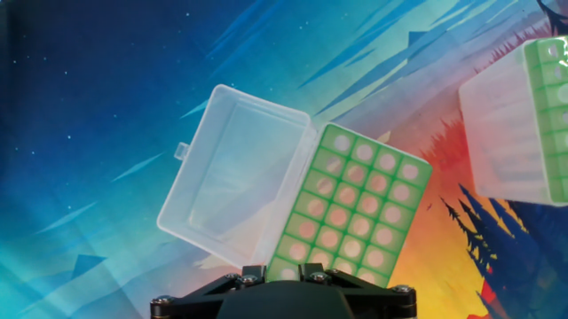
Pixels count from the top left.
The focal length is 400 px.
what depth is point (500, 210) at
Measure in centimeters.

42.7 centimeters

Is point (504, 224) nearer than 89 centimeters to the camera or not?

yep

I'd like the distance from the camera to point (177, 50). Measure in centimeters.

42.8 centimeters

